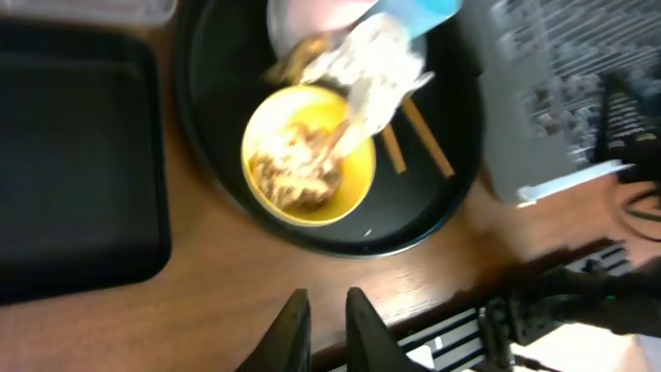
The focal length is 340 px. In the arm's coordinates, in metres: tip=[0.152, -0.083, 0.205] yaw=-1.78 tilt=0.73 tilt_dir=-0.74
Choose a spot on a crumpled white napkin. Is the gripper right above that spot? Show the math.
Crumpled white napkin: pixel (383, 61)
Where the gripper would land: (225, 259)
Offset right in the picture ≈ 0.121 m
Offset up in the picture ≈ 0.180 m
Picture right, in the arm's axes = (cos(yaw), sin(yaw)) = (cos(-1.78), sin(-1.78)) = (-0.208, -0.978)
Picture up, in the arm's axes = (-sin(yaw), cos(yaw)) = (0.978, -0.208)
Move = offset right · picture right + offset up · picture up = 0.121 · (-0.208, -0.978) + 0.180 · (0.978, -0.208) = (0.151, -0.156) m
New position = tip + move = (0.152, -0.083) + (0.151, -0.156) = (0.303, -0.239) m
Distance to move = √(0.151² + (-0.156)²) = 0.217 m
Lined up (within 0.02 m)? 0.217 ≥ 0.02, so no
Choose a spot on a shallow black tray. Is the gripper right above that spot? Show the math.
Shallow black tray: pixel (72, 155)
Where the gripper would land: (225, 259)
Offset right in the picture ≈ -0.117 m
Offset up in the picture ≈ 0.078 m
Picture right, in the arm's axes = (cos(yaw), sin(yaw)) = (cos(-1.78), sin(-1.78)) = (-0.208, -0.978)
Picture up, in the arm's axes = (-sin(yaw), cos(yaw)) = (0.978, -0.208)
Move = offset right · picture right + offset up · picture up = -0.117 · (-0.208, -0.978) + 0.078 · (0.978, -0.208) = (0.101, 0.098) m
New position = tip + move = (0.152, -0.083) + (0.101, 0.098) = (0.253, 0.015) m
Distance to move = √(0.101² + 0.098²) = 0.141 m
Lined up (within 0.02 m)? 0.141 ≥ 0.02, so no
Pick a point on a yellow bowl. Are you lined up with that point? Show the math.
Yellow bowl: pixel (308, 155)
Where the gripper would land: (225, 259)
Offset right in the picture ≈ 0.070 m
Offset up in the picture ≈ 0.098 m
Picture right, in the arm's axes = (cos(yaw), sin(yaw)) = (cos(-1.78), sin(-1.78)) = (-0.208, -0.978)
Picture up, in the arm's axes = (-sin(yaw), cos(yaw)) = (0.978, -0.208)
Move = offset right · picture right + offset up · picture up = 0.070 · (-0.208, -0.978) + 0.098 · (0.978, -0.208) = (0.081, -0.089) m
New position = tip + move = (0.152, -0.083) + (0.081, -0.089) = (0.233, -0.172) m
Distance to move = √(0.081² + (-0.089)²) = 0.120 m
Lined up (within 0.02 m)? 0.120 ≥ 0.02, so no
